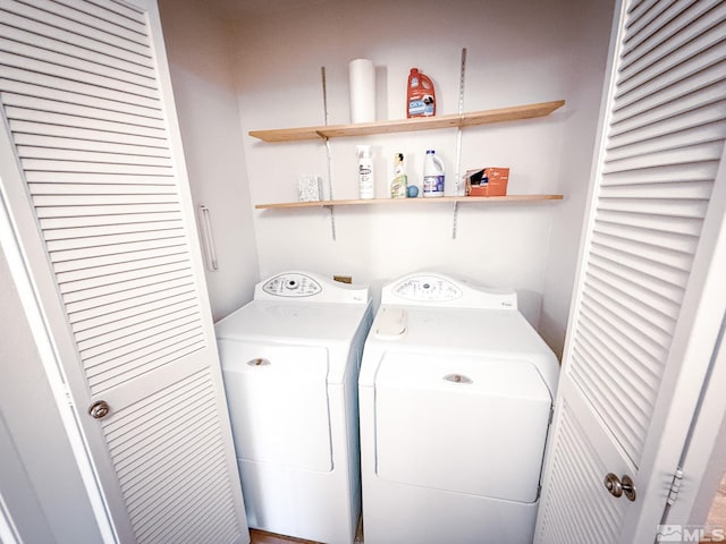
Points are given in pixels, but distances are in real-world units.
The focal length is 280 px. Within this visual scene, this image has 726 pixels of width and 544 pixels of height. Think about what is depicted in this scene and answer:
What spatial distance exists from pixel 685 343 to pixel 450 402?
79cm

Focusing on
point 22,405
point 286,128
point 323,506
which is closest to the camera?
point 22,405

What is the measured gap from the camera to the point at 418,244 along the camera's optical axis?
2029 millimetres

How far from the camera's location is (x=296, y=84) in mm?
1919

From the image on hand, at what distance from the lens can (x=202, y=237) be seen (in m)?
1.73

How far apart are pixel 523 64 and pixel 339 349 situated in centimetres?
194

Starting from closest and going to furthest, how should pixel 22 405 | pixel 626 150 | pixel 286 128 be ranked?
pixel 626 150 → pixel 22 405 → pixel 286 128

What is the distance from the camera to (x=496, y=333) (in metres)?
1.43

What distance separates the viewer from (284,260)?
7.50 ft

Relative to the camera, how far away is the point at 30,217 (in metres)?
0.76

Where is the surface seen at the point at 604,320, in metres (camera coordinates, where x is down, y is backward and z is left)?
(0.14, -0.81, -0.70)

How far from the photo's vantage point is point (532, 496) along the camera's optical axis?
1213 millimetres

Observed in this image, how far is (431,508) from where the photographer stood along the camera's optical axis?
1.34 metres

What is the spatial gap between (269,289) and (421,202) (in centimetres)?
122

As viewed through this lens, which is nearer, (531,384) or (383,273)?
(531,384)

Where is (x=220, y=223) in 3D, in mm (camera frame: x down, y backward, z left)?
(-326, -1877, 961)

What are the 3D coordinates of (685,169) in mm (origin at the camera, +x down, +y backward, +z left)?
(-210, -569, -661)

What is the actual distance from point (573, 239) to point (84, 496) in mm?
2546

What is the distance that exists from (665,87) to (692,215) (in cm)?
31

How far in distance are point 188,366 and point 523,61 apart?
2.38 metres

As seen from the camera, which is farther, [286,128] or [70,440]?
[286,128]

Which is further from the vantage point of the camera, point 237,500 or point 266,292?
point 266,292

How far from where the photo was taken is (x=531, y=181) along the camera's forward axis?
1.79m
